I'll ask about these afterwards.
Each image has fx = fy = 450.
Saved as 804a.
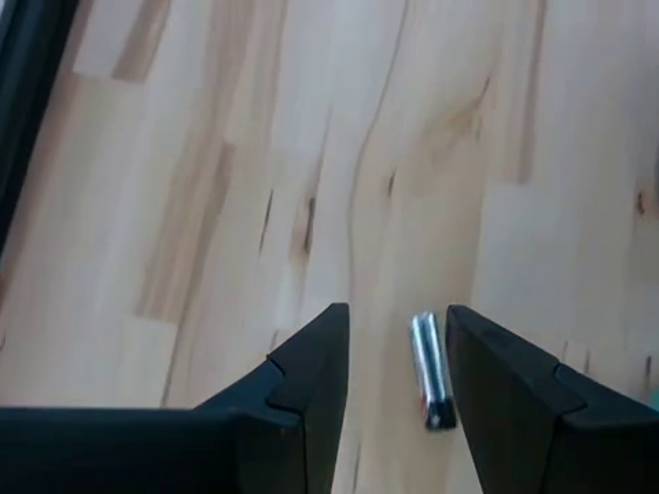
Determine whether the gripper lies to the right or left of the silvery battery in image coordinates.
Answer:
left
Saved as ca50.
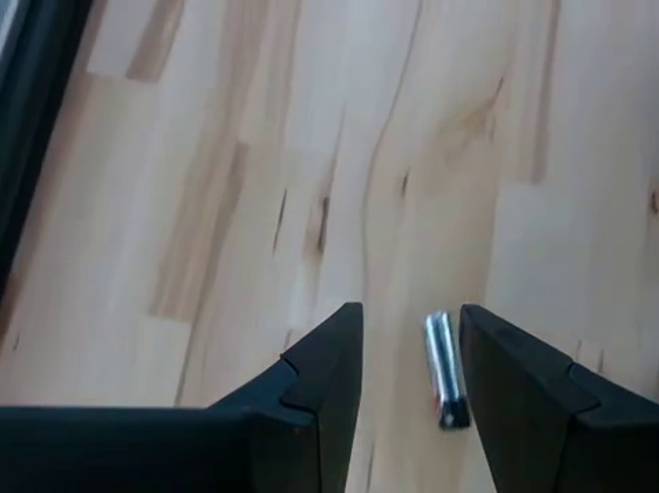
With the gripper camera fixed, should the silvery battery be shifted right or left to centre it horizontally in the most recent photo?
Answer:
left
